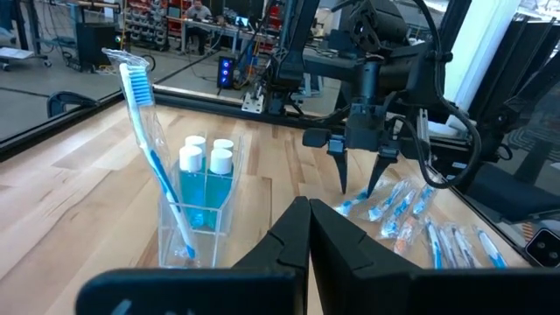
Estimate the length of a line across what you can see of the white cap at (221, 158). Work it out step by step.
Actual span ≈ 2.7 cm
Endpoints: (220, 174), (222, 149)
Span in pixels = √((222 - 220)² + (174 - 149)²) = 25 px
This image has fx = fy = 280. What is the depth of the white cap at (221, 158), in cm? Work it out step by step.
Distance from the camera = focal length × actual span / span in pixels = 280 × 2.7 / 25 = 30.2 cm
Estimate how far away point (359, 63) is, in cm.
42.9
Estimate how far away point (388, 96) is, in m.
0.40
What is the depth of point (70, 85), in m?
3.15
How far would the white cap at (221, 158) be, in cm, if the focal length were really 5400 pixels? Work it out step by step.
Distance from the camera = focal length × actual span / span in pixels = 5400 × 2.7 / 25 = 583.2 cm
